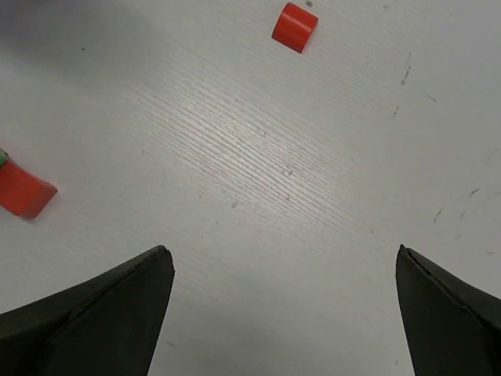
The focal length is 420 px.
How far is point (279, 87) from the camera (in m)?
0.374
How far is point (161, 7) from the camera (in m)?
0.363
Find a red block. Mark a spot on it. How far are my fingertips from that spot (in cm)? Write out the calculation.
Where the fingertips would meet: pixel (283, 256), depth ≈ 14.9 cm
Red block: pixel (14, 188), depth ≈ 31.3 cm
Ahead = object depth − fingertip depth = 31.3 − 14.9 = 16.4 cm
Right of the fingertips ≈ -21.2 cm
Down from the fingertips ≈ -3.3 cm
Distance = √(ahead² + right² + down²) = √(16.4² + (-21.2)² + (-3.3)²) = 27.0 cm
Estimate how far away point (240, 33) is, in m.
0.372
